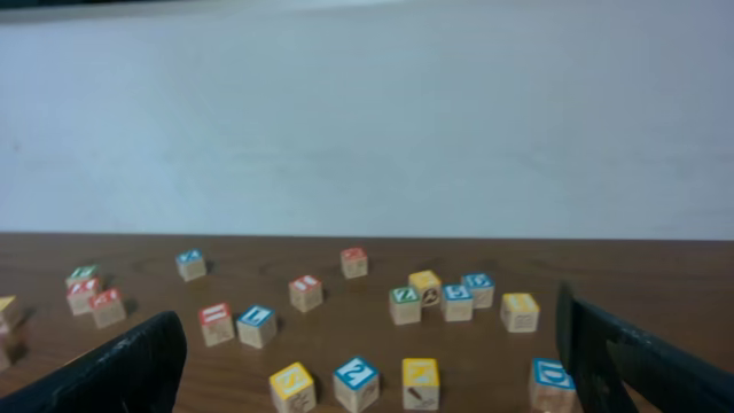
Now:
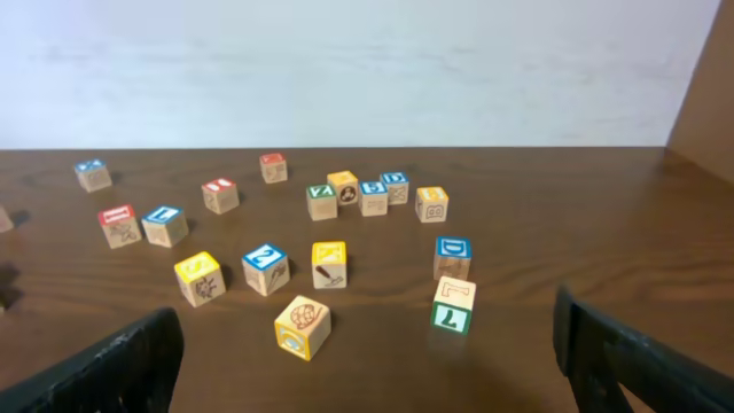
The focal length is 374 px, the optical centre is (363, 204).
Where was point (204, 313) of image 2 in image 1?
out of view
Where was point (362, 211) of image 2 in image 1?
[446, 316]
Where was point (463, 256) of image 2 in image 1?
[566, 386]
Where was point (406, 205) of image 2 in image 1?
[490, 310]
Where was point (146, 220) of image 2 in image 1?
[240, 321]
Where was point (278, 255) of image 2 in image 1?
[369, 371]
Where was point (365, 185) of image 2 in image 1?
[448, 289]
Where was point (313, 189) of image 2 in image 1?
[397, 293]
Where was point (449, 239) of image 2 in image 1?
[546, 362]
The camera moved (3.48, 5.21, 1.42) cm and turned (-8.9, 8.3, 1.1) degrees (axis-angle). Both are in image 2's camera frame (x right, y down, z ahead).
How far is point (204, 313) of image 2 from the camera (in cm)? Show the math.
Match in image 1: out of view, so can't triangulate
Depth by eye ~ 31.5 cm
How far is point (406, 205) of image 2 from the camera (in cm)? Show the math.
Match in image 1: (490, 310)
Lens distortion: small
With the camera's turn undone = (490, 310) rotated by (8.9, -8.3, -1.1) degrees = (430, 245)
Shift in y = 245 - 205 = 40 px
Pixels from centre = 245 - 204 = 41 px
Depth = (focal length * move down - pixels from centre * move ahead) / shift = (374 * 5.21 - 41 * 1.42) / 40 = (1948.54 - 58.22) / 40 = 1890.32 / 40 = 47.3 cm
